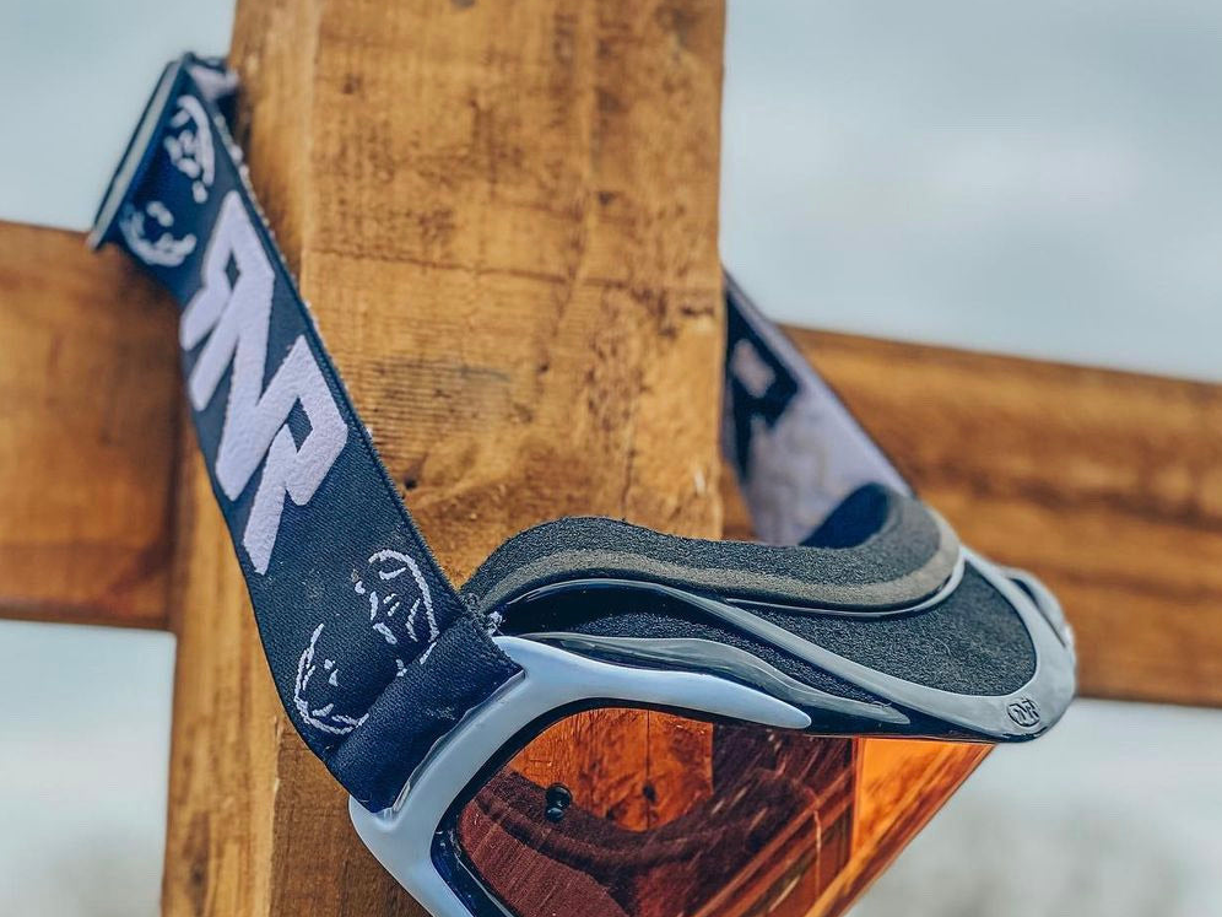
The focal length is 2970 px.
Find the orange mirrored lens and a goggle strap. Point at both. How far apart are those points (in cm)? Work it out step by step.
Orange mirrored lens: at (693, 835), depth ≈ 72.0 cm
Goggle strap: at (331, 475), depth ≈ 68.9 cm
Offset across the image ≈ 12.2 cm
Depth offset = 72.0 − 68.9 = 3.1 cm
Distance = √(offset across the image² + depth offset²) = √(12.2² + 3.1²) = 12.6 cm
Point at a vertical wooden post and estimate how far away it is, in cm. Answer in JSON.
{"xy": [491, 415], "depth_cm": 75.0}
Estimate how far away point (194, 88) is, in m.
0.793
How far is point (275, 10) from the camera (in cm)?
79.5
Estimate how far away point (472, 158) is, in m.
0.767
